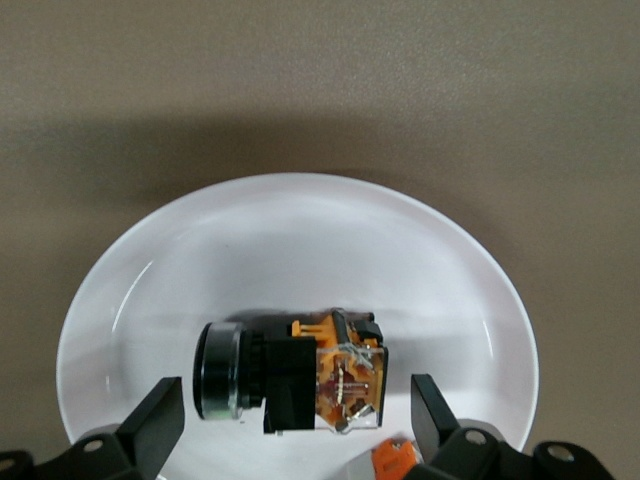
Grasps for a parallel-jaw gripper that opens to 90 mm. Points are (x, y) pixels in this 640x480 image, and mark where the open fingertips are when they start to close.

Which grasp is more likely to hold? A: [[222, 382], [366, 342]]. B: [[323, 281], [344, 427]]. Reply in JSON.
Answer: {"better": "B", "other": "too_narrow"}

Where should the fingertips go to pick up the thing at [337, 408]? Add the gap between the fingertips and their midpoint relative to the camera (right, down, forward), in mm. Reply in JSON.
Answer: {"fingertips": [[297, 441], [299, 268]], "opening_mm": 80, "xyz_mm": [-9, 48, 152]}

